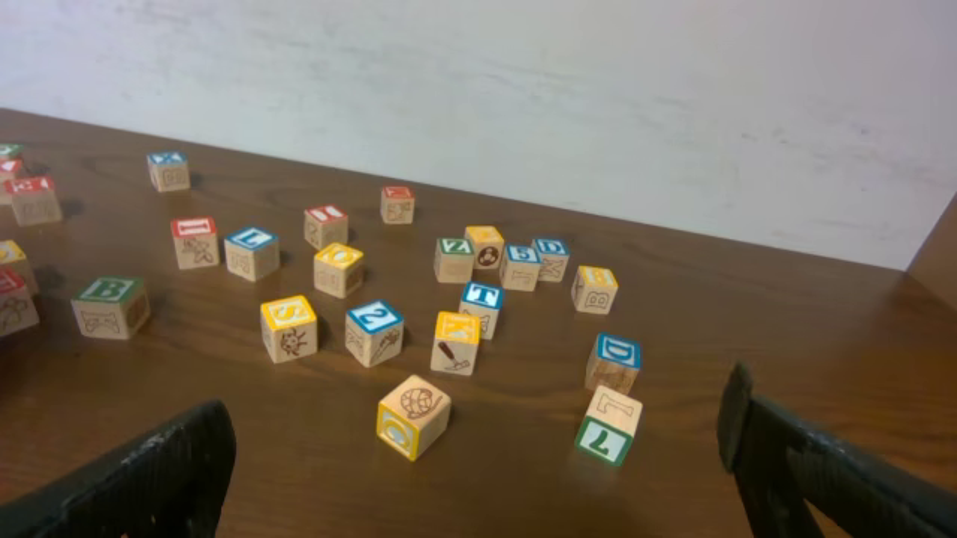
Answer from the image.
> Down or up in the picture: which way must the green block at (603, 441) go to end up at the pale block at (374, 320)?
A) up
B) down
A) up
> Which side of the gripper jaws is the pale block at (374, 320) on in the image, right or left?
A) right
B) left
B) left
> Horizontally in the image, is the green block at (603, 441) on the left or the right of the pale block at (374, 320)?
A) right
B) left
A) right
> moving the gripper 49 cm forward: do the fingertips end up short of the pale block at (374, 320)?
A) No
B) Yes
A) No
